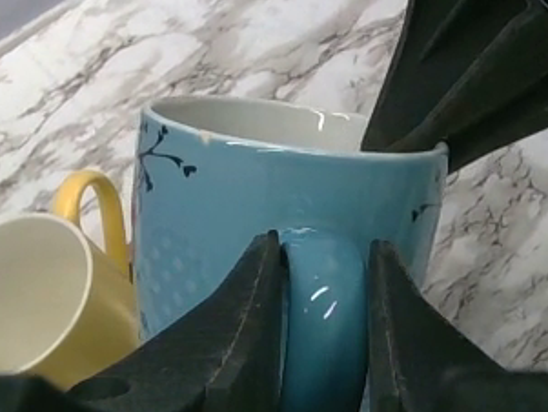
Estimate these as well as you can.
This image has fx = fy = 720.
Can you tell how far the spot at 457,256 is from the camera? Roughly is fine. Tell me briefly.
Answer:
Close to 389 mm.
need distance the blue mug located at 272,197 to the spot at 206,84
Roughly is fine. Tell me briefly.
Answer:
369 mm or so.
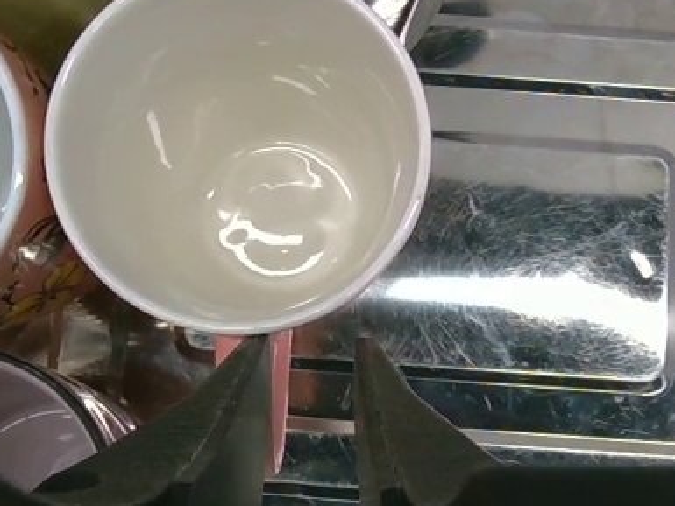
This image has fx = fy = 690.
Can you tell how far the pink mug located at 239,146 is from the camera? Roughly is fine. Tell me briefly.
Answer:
Close to 184 mm.
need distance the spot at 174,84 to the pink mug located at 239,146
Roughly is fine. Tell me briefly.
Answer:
26 mm or so.
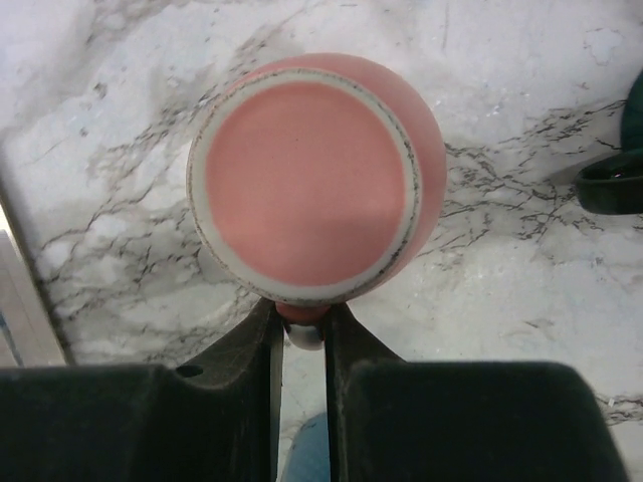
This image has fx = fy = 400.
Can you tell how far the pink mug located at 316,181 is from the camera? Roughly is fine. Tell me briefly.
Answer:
Close to 92 mm.
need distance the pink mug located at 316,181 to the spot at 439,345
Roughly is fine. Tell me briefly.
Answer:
157 mm or so.
